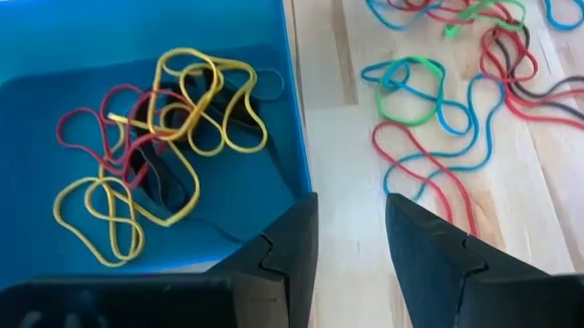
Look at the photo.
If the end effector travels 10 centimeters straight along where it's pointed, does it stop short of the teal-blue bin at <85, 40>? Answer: Yes
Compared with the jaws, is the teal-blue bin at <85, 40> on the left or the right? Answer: Left
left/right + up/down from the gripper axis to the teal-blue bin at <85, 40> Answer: 19.2 centimeters left, then 5.1 centimeters up
